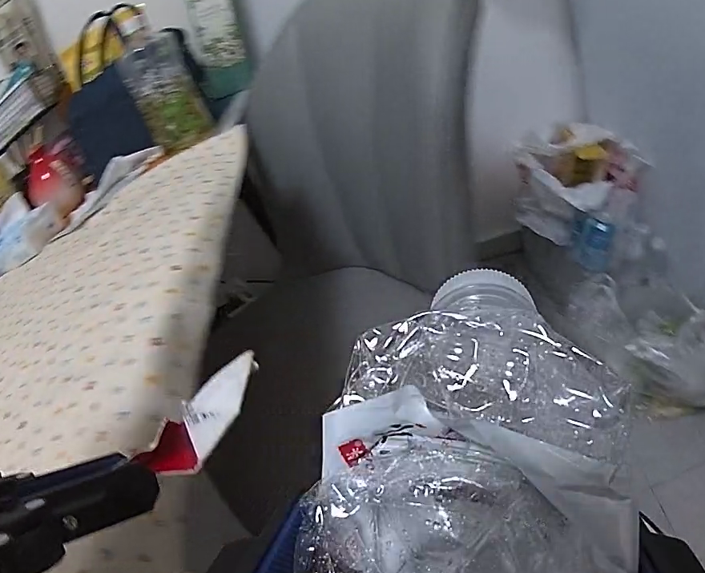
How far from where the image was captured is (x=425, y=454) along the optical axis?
3.64 inches

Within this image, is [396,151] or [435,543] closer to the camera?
[435,543]

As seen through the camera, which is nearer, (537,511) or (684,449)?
(537,511)

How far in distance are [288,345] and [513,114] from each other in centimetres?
80.6

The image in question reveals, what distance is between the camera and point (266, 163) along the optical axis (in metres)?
0.801

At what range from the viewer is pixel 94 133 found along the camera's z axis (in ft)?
2.364

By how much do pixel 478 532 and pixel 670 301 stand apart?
90.5cm

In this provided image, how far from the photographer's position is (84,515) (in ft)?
0.423

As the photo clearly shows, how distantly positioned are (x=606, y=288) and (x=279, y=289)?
0.603 m

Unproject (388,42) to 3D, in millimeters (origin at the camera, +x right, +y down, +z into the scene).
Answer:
(31, -308, 568)

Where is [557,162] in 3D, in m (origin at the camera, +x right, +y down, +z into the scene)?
(0.449, -0.295, 1.024)

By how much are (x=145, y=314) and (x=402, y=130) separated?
379 mm

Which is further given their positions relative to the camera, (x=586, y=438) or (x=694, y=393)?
(x=694, y=393)

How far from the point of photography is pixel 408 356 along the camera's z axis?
0.106m

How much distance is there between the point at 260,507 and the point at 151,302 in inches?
12.48

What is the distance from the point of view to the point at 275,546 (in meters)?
0.089

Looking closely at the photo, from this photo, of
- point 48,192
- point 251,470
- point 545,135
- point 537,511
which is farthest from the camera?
point 545,135

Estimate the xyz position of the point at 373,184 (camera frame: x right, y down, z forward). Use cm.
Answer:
(2.7, -14.8, 70.9)

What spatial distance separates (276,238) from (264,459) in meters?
0.412

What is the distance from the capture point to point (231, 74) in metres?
0.951

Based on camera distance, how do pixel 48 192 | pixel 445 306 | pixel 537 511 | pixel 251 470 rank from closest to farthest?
pixel 537 511, pixel 445 306, pixel 251 470, pixel 48 192

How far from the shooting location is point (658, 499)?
27.98 inches

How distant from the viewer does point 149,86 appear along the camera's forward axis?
0.622m
